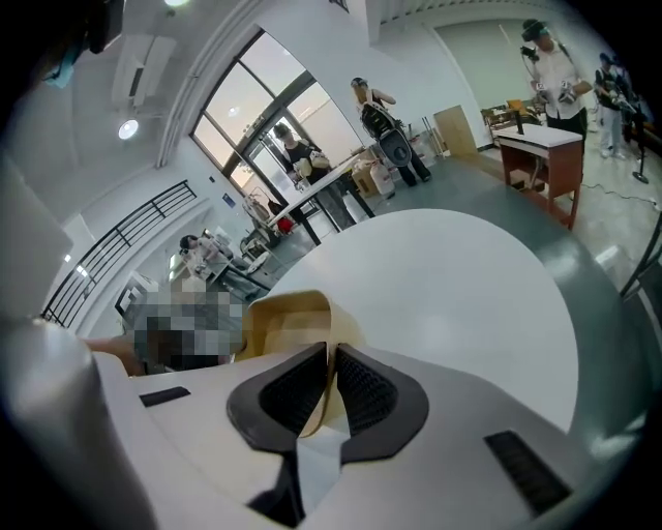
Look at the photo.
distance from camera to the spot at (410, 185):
6 feet.
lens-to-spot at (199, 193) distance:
12 feet.
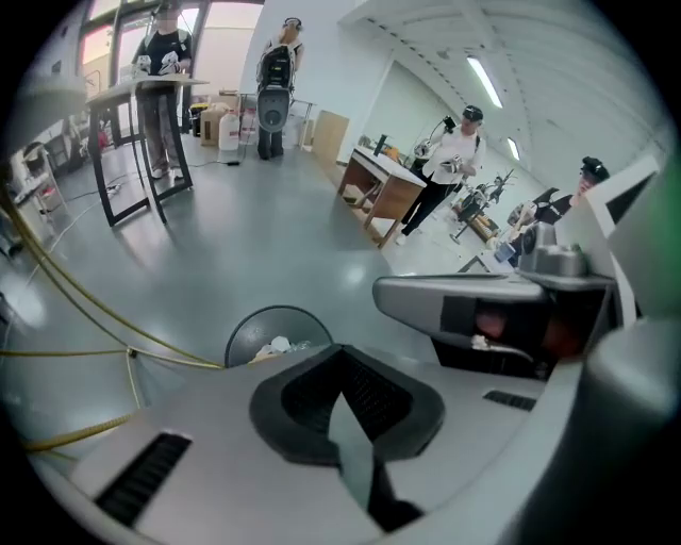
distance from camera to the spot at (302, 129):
7 feet.
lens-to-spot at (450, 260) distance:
7 feet.
